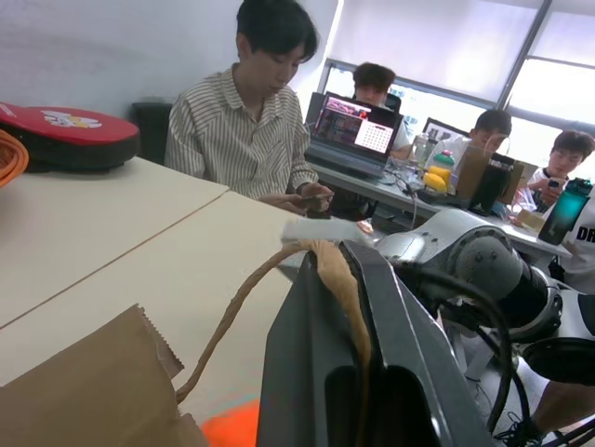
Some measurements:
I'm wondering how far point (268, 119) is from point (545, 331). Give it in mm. 852 millimeters
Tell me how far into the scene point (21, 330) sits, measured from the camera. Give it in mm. 316 millimeters
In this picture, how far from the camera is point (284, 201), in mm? 1039 millimeters
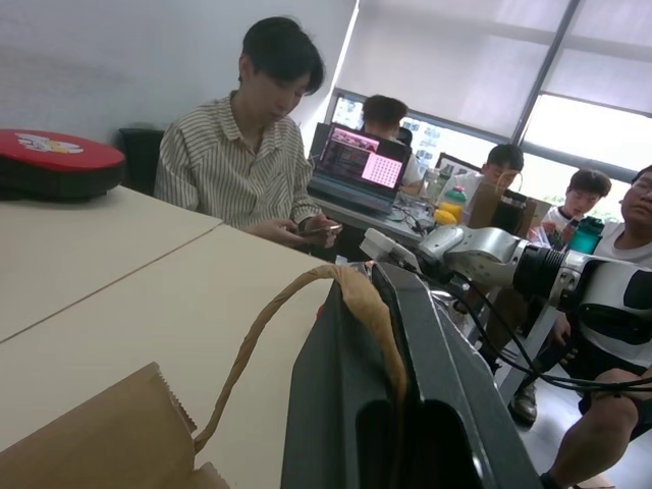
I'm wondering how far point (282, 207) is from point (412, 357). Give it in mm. 1056 millimeters
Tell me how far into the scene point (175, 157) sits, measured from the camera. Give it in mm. 949 millimeters
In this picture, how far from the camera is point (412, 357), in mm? 62 millimeters
